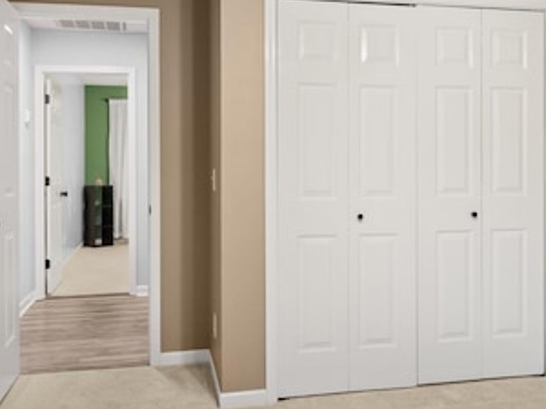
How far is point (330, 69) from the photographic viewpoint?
10.3 feet

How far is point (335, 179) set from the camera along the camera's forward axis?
3201 mm

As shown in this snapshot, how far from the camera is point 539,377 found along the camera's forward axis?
11.4 ft

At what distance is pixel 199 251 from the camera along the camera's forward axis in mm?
3790

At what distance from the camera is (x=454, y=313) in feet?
11.1

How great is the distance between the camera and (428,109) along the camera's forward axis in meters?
3.26

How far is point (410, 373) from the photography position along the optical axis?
3.33 m

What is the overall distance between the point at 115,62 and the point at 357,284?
10.5ft

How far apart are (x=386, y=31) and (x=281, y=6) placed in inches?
23.4

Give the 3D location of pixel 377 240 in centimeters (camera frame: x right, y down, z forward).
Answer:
(58, 20, 327)

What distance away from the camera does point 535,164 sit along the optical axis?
3.40 m

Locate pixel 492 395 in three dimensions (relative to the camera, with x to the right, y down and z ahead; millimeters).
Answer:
(1170, 1012, 3192)

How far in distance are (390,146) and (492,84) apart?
2.30 ft

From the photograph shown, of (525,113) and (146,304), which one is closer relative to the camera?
(525,113)

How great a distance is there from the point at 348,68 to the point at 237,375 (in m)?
1.72

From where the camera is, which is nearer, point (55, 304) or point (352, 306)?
point (352, 306)

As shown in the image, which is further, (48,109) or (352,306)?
(48,109)

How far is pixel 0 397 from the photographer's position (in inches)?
124

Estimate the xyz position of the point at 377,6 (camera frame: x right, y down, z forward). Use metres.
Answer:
(0.57, -1.08, 3.18)

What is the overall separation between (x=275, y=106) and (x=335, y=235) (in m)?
0.76

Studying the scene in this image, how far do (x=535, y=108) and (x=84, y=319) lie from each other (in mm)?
3686
